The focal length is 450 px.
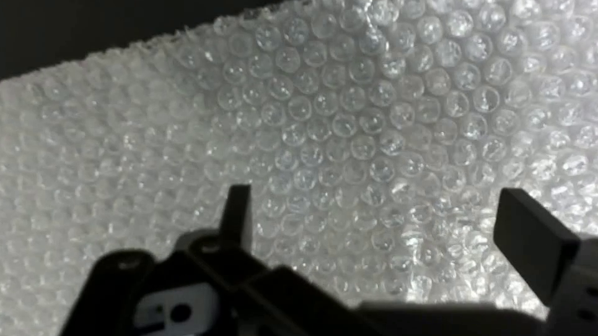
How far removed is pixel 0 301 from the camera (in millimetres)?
258

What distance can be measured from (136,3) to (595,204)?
0.221 metres

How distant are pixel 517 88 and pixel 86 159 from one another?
0.666ft

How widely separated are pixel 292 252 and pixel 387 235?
4.6 centimetres

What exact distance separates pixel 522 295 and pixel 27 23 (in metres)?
0.267

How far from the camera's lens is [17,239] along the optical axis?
0.817 ft

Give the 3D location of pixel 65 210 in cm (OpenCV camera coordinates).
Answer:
(-12.3, 2.2, 23.7)

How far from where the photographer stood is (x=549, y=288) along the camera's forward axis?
133 mm

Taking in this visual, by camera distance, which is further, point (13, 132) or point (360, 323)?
point (13, 132)

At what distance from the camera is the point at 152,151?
21.8cm

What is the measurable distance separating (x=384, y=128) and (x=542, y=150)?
0.066 metres

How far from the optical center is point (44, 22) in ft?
0.715

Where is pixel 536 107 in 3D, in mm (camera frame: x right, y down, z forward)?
(98, -25, 189)

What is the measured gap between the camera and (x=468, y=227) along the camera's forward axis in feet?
0.664

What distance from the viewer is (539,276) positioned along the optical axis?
13.5 cm

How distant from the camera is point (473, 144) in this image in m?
0.196

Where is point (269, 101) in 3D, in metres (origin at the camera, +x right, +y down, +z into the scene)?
(-0.014, -0.030, 0.205)

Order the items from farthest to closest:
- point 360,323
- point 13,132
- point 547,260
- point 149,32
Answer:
point 13,132 > point 149,32 > point 547,260 > point 360,323

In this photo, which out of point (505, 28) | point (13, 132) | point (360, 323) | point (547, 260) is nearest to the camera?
point (360, 323)

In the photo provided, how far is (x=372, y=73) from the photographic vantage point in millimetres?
193

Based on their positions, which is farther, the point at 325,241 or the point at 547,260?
the point at 325,241

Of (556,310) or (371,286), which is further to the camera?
(371,286)
